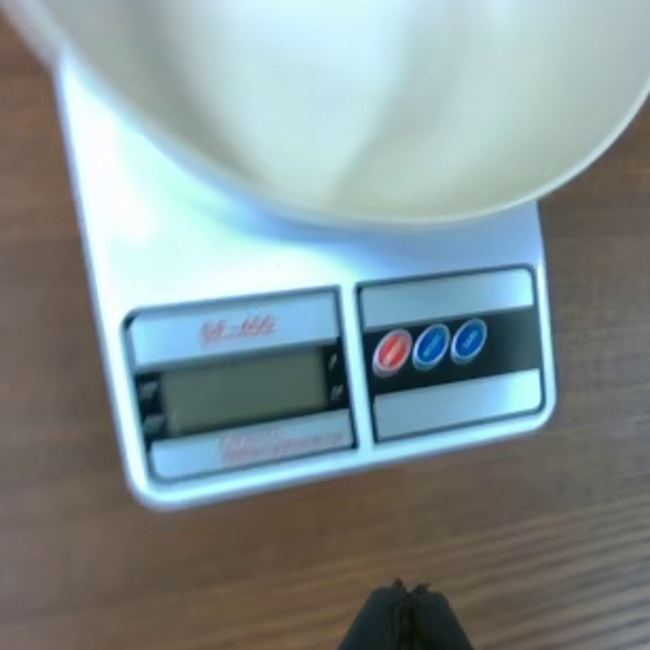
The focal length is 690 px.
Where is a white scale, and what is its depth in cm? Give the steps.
Pixel: (322, 354)
Opposite edges: (94, 292), (536, 216)
Size in pixels = √((536 − 94)² + (292 − 216)²) = 448 px
True size ≈ 15.0 cm
Distance = focal length × true size ÷ size in pixels = 690 × 15.0 ÷ 448 = 23.1 cm
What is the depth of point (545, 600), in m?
0.278
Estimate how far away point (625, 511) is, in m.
0.290
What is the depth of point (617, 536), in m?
0.288
